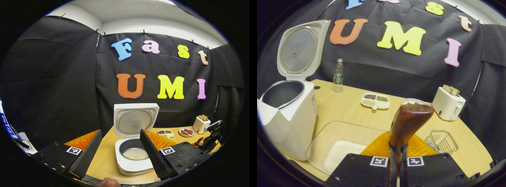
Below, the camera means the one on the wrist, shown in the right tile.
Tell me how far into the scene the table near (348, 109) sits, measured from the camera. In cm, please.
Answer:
42.4cm
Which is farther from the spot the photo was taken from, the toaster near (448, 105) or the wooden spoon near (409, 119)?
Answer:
The toaster
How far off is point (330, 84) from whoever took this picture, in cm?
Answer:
66.2cm
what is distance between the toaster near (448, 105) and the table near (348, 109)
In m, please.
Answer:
0.503m
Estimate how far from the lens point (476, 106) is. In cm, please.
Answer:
59.1cm
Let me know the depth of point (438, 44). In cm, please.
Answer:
60.0cm
